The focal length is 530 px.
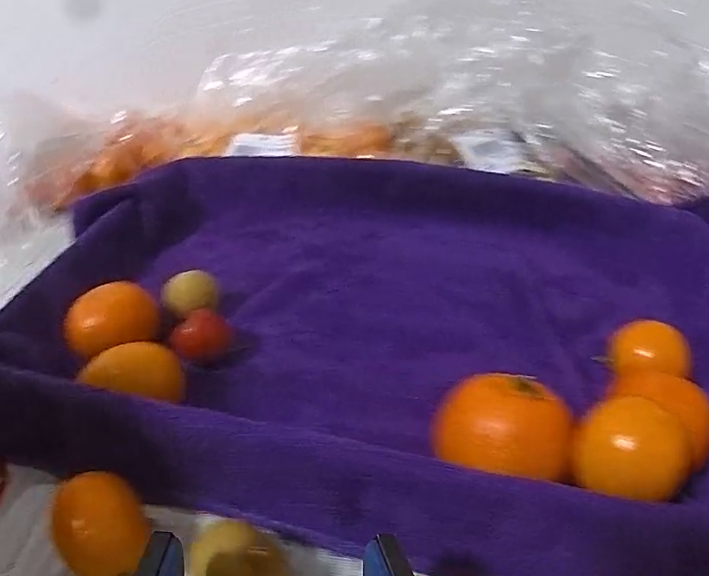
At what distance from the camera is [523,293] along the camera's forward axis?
246 mm

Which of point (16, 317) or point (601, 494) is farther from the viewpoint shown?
point (16, 317)

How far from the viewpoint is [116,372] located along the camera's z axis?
0.174 m

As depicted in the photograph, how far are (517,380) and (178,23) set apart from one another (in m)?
0.433

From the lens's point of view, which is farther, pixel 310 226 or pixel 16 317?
pixel 310 226

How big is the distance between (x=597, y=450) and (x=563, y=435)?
0.037 feet

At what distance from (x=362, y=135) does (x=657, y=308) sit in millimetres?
217

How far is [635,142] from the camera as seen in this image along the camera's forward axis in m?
0.313

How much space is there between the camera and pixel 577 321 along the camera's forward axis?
0.753 ft

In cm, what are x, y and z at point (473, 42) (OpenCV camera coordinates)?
(9.1, -18.4, 35.8)

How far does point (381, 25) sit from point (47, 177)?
272 millimetres

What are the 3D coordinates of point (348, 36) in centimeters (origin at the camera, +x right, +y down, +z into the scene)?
(0.2, -19.7, 38.2)

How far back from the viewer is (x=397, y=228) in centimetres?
30.3

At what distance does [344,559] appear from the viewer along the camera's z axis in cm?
14.4

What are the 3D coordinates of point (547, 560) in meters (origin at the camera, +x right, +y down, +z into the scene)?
(0.055, 0.069, 0.123)

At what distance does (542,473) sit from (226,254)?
0.211 metres

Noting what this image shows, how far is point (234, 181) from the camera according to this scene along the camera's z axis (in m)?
0.325

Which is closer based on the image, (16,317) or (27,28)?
(16,317)

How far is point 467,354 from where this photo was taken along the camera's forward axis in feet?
0.697

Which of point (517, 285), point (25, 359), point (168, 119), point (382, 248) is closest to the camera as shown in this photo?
point (25, 359)

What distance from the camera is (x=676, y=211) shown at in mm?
263

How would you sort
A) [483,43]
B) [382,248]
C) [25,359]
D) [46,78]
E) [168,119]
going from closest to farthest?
[25,359], [382,248], [483,43], [168,119], [46,78]
